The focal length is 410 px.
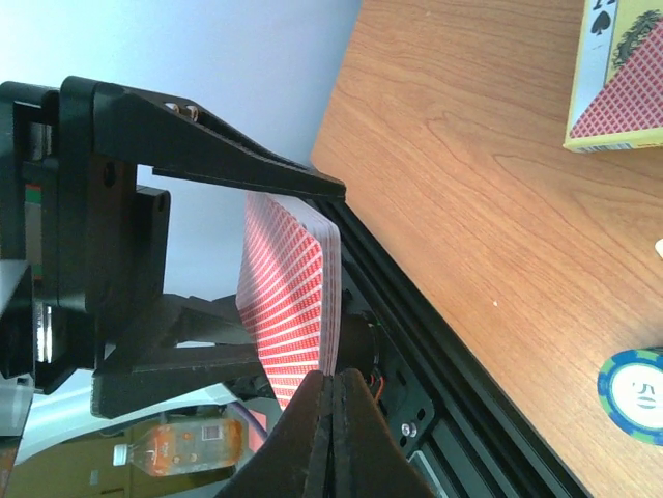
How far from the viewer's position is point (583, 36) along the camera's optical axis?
8.41 inches

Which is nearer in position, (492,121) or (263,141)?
(492,121)

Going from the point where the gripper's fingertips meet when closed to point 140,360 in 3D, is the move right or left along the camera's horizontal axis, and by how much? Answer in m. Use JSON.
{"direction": "left", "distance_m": 0.068}

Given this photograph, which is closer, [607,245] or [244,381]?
[607,245]

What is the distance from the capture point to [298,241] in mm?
114

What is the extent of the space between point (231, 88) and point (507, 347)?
42.7 centimetres

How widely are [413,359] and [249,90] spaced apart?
380 millimetres

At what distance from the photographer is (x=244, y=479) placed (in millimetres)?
51

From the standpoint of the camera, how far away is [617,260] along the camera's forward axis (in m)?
0.21

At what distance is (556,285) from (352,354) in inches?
7.05

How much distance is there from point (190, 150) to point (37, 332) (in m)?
0.08

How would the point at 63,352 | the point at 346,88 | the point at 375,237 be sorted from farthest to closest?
the point at 346,88
the point at 375,237
the point at 63,352

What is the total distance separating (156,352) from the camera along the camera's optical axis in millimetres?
148

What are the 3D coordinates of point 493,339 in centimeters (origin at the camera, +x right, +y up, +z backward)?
(10.9, -6.2, -27.3)

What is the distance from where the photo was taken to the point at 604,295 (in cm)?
21.4

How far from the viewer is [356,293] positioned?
41.5 cm

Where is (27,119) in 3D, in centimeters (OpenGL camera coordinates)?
(-8.6, 3.6, -11.3)

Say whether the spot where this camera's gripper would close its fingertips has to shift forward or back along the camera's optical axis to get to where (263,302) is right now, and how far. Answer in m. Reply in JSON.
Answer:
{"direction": "forward", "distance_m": 0.057}

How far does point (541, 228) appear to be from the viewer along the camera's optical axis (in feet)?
0.82

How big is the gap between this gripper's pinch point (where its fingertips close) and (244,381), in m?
0.23

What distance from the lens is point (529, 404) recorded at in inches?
9.69

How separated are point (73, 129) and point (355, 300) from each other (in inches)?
13.05

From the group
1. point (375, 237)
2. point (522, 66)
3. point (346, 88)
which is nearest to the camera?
point (522, 66)

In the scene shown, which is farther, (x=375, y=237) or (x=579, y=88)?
(x=375, y=237)

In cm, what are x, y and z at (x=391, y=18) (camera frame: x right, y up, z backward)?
(6.0, 23.3, -40.8)

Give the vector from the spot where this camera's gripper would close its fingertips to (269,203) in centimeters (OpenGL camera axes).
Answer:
(-2.3, 4.9, -4.7)

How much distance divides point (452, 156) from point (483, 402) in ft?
0.61
